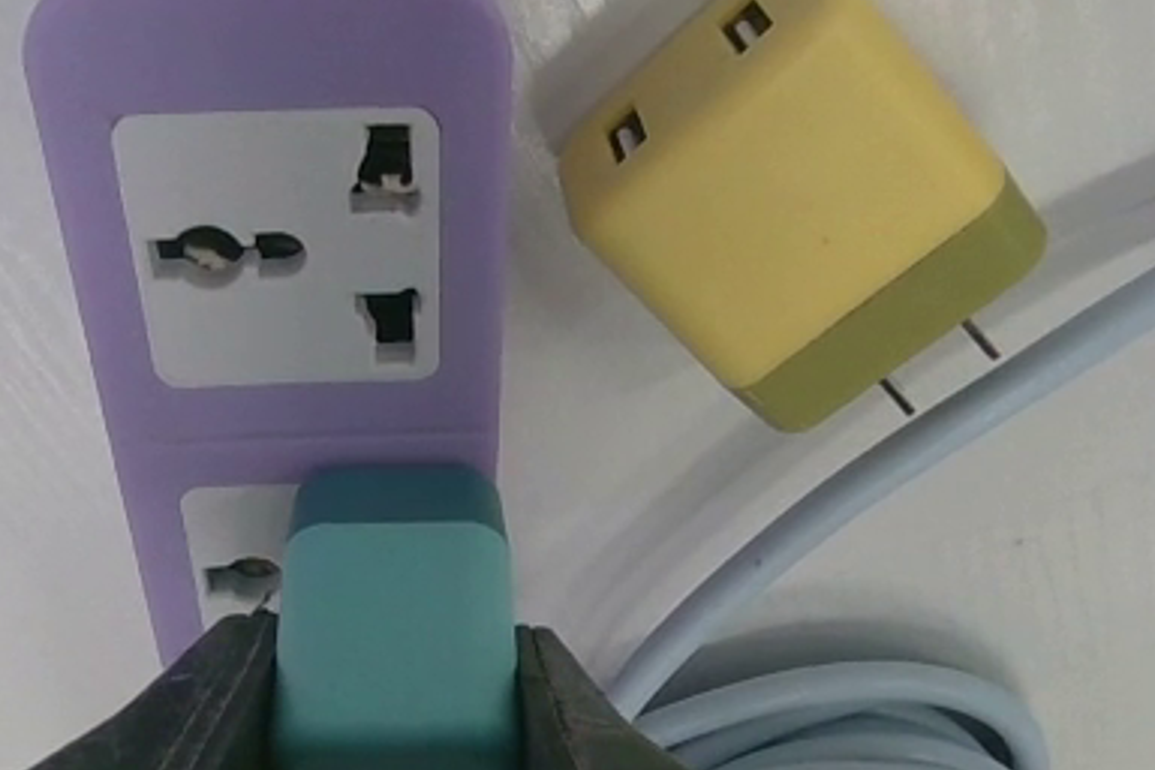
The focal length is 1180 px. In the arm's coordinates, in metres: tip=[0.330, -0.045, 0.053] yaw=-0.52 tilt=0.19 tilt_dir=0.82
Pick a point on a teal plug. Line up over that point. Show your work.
Teal plug: pixel (398, 726)
Spot straight below the gripper: (404, 638)
Offset right in the picture ~ -0.001 m
Offset up in the picture ~ 0.013 m (measured in the arm's xy plane; from this camera angle, the point appears below the landing spot)
Picture right, in the arm's axes = (cos(yaw), sin(yaw)) = (cos(-0.52), sin(-0.52)) = (0.868, -0.497)
Picture up, in the arm's axes = (-sin(yaw), cos(yaw)) = (0.497, 0.868)
Move = offset right * picture right + offset up * picture up = -0.001 * (0.868, -0.497) + 0.013 * (0.497, 0.868) = (0.006, 0.012) m
Target = tip + move = (0.330, -0.045) + (0.006, 0.012) = (0.336, -0.033) m
Length of the move = sqrt(0.006**2 + 0.012**2) = 0.013 m
Lined up already (within 0.02 m)? 0.013 < 0.02, so yes
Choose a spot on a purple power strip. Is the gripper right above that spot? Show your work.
Purple power strip: pixel (181, 4)
Spot straight below the gripper: (404, 638)
Offset right in the picture ~ -0.020 m
Offset up in the picture ~ 0.074 m
Picture right, in the arm's axes = (cos(yaw), sin(yaw)) = (cos(-0.52), sin(-0.52)) = (0.868, -0.497)
Picture up, in the arm's axes = (-sin(yaw), cos(yaw)) = (0.497, 0.868)
Move = offset right * picture right + offset up * picture up = -0.020 * (0.868, -0.497) + 0.074 * (0.497, 0.868) = (0.019, 0.074) m
Target = tip + move = (0.330, -0.045) + (0.019, 0.074) = (0.349, 0.029) m
Length of the move = sqrt(0.019**2 + 0.074**2) = 0.076 m
Lined up (within 0.02 m)? 0.076 >= 0.02, so no
